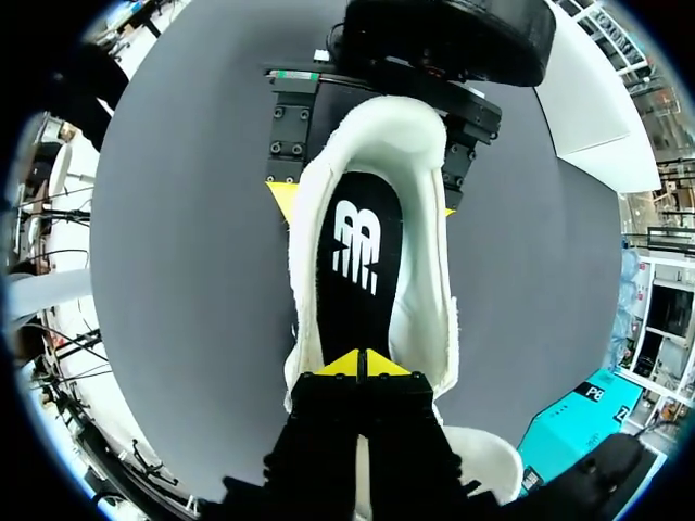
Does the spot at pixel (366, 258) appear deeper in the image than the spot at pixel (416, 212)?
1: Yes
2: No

1: Yes

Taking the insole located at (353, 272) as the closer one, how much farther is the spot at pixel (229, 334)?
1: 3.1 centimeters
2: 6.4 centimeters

1: 3.1 centimeters

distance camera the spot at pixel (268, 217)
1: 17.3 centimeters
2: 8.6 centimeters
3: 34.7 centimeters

1: 17.3 centimeters

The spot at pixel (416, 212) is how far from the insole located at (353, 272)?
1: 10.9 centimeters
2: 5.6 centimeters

2: 5.6 centimeters

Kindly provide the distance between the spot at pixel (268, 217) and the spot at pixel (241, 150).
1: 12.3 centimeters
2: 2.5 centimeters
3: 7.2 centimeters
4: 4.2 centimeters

3: 7.2 centimeters

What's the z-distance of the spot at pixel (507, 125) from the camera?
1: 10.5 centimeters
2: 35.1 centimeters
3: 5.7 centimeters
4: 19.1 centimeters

4: 19.1 centimeters

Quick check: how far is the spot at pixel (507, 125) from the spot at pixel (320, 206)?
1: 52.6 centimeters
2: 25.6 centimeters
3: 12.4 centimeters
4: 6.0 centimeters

2: 25.6 centimeters

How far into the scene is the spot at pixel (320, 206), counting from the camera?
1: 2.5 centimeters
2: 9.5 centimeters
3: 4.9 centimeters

2: 9.5 centimeters

